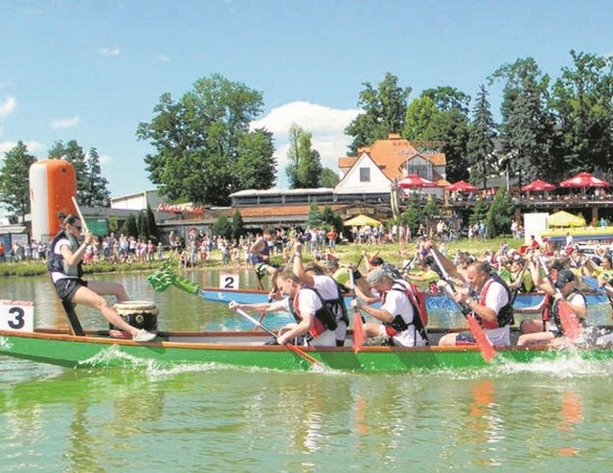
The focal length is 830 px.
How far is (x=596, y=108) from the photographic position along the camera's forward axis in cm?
6612

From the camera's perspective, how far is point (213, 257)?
46000 mm

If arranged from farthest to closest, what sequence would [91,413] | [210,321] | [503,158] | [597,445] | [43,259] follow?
[503,158] > [43,259] > [210,321] > [91,413] > [597,445]

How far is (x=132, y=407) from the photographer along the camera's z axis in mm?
10086

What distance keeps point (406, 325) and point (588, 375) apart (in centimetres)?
251

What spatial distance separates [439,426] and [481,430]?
0.45m

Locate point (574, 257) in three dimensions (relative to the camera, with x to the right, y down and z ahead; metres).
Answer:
(7.58, 0.58, 23.44)

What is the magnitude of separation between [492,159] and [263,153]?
2137 centimetres

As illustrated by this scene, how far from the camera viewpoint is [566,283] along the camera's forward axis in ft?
35.9

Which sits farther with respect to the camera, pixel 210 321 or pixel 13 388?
pixel 210 321

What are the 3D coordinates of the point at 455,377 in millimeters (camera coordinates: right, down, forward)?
(1967, 1865, 10930)

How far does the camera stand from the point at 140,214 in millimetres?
55250

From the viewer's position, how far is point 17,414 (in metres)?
9.87

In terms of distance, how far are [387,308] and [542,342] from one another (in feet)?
7.50

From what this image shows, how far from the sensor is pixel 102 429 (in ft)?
29.9

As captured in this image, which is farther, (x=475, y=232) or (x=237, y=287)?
(x=475, y=232)

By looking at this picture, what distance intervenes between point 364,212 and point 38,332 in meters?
47.5

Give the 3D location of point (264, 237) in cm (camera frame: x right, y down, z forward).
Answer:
(-85, 3, 1683)

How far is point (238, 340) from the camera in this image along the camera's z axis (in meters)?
12.8

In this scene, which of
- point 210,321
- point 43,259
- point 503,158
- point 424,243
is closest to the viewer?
point 424,243

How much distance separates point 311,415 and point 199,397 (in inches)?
67.9

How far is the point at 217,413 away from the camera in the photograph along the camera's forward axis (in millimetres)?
9664
